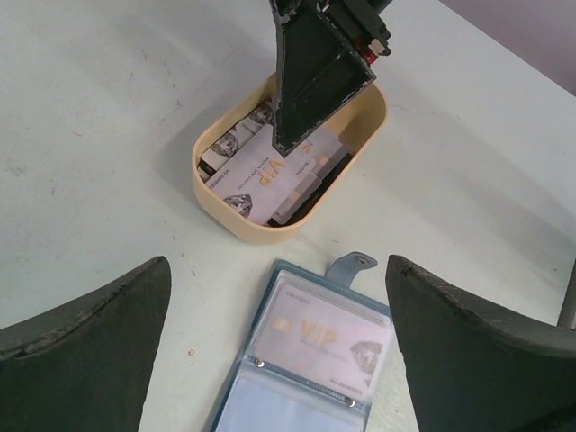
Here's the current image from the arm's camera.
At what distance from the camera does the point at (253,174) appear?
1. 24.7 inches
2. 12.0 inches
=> 2
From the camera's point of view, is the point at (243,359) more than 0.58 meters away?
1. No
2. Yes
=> 1
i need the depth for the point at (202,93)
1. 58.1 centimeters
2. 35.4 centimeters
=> 2
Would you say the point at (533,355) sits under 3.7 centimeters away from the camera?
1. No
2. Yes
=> 1
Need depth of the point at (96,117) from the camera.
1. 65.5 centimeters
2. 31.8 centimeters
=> 2
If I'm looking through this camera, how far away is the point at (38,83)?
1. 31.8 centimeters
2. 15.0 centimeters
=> 1
